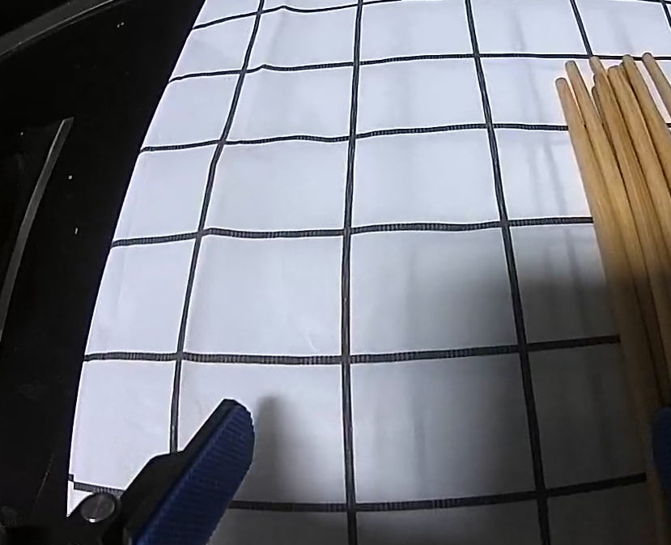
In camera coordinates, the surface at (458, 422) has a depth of 0.120 m.
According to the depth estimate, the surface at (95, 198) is 0.197 m from the camera.
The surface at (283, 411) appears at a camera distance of 0.130 m.
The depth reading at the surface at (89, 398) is 0.139 m.
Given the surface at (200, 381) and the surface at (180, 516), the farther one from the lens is the surface at (200, 381).
